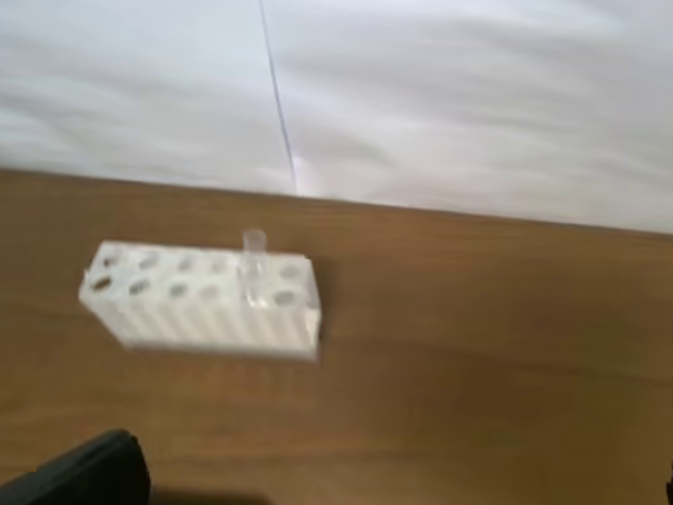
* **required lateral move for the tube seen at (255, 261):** left
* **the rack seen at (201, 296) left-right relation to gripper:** left
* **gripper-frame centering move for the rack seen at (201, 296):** left by 169 millimetres; down by 131 millimetres
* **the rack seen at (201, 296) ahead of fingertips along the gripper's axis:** 307 millimetres
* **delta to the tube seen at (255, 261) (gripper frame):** left by 129 millimetres; down by 110 millimetres; forward by 328 millimetres
